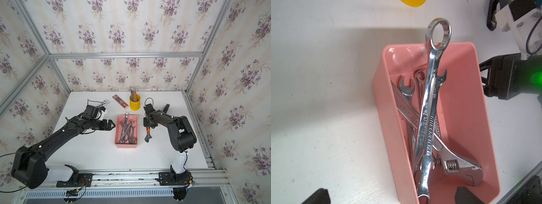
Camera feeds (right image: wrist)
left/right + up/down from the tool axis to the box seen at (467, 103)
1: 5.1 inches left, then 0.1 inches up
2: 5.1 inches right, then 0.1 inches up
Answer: 2
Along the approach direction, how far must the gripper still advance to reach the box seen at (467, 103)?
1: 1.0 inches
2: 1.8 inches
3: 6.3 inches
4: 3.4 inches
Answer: 3
